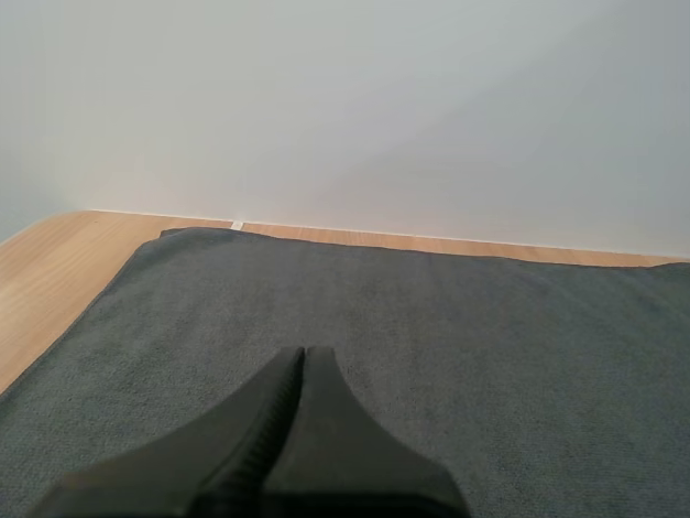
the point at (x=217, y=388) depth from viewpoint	283 mm
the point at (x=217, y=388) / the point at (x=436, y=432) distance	144 mm
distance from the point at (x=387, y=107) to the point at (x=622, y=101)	223 mm
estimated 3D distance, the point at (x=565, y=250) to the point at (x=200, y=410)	415 mm
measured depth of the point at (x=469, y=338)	339 mm
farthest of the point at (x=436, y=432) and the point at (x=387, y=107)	The point at (x=387, y=107)
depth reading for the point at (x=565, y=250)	481 mm
